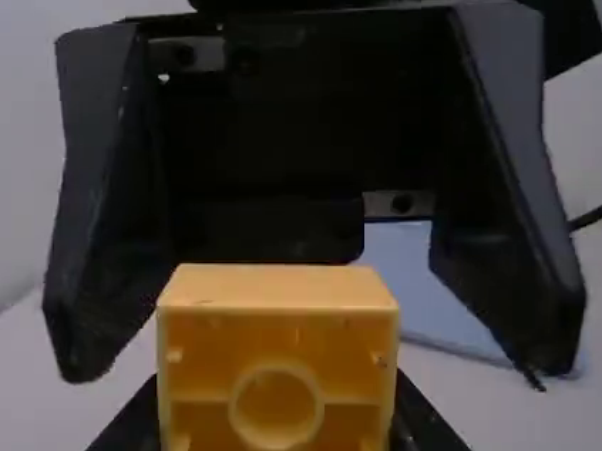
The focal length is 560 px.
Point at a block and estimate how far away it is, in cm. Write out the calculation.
Position in the image: (278, 399)
Endpoints: (158, 399), (394, 399)
Size in pixels = 394 − 158 = 236 px
True size ≈ 3.2 cm
Depth = focal length × true size / size in pixels = 560 × 3.2 / 236 = 7.6 cm
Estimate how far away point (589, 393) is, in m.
0.514
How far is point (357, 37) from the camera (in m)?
0.133
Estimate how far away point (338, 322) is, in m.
0.074
